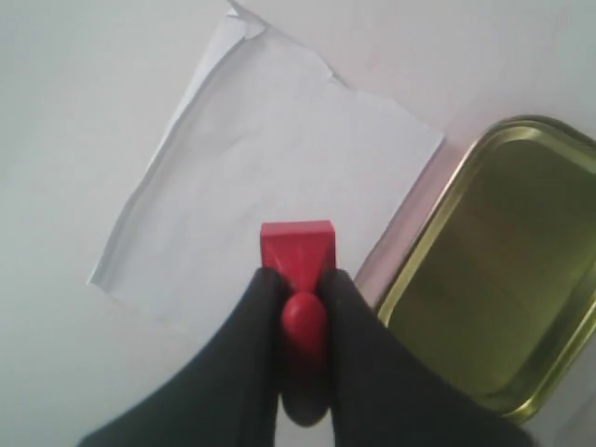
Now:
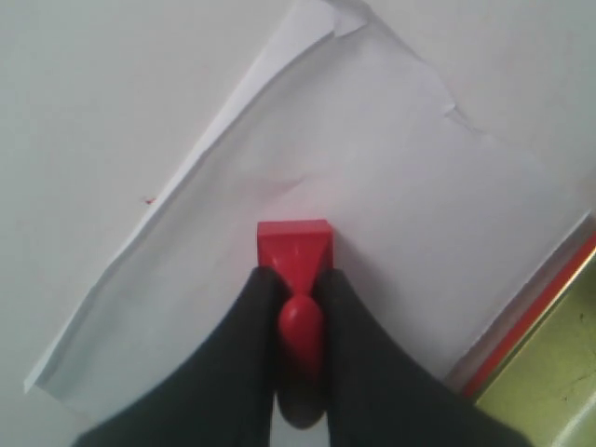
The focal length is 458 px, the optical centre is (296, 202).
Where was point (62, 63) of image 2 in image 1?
[107, 119]
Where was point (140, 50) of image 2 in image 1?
[149, 106]
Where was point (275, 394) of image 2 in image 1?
on the gripper
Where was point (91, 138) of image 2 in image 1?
[125, 161]
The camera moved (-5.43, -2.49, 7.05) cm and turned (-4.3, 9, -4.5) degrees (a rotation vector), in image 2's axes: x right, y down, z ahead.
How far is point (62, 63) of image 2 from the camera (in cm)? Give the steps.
Match in image 1: (107, 119)
Lens distortion: small
Corrected for the turn = (107, 119) rotated by (4.3, -9, 4.5) degrees = (21, 55)
Shift in x = 21 - 62 = -41 px
Pixels from centre = 21 - 296 = -275 px
Depth = (focal length * move right - pixels from centre * move ahead) / shift = (458 * (-5.43) - (-275) * 7.05) / (-41) = (-2486.94 - (-1938.75)) / (-41) = -548.19 / (-41) = 13.4 cm
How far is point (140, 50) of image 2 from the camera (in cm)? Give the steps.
Match in image 1: (149, 106)
Lens distortion: small
Corrected for the turn = (149, 106) rotated by (4.3, -9, 4.5) degrees = (71, 46)
Shift in x = 71 - 140 = -69 px
Pixels from centre = 71 - 296 = -225 px
Depth = (focal length * move right - pixels from centre * move ahead) / shift = (458 * (-5.43) - (-225) * 7.05) / (-69) = (-2486.94 - (-1586.25)) / (-69) = -900.69 / (-69) = 13.1 cm
